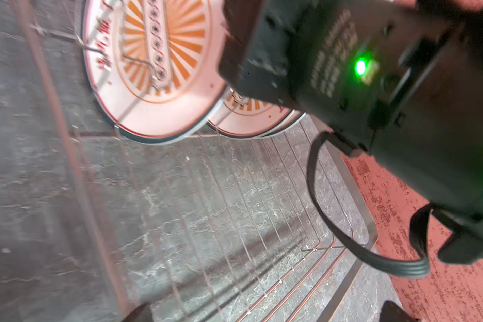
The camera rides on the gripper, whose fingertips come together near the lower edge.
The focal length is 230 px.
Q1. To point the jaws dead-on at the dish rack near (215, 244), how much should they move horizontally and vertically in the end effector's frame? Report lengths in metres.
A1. You'd move 0.057 m to the left and 0.092 m down.

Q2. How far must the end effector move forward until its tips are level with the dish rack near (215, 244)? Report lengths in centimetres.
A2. 15.1 cm forward.

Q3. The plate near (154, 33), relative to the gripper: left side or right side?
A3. Left, no doubt.

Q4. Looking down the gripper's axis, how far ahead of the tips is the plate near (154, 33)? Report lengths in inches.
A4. 6.4 in forward.

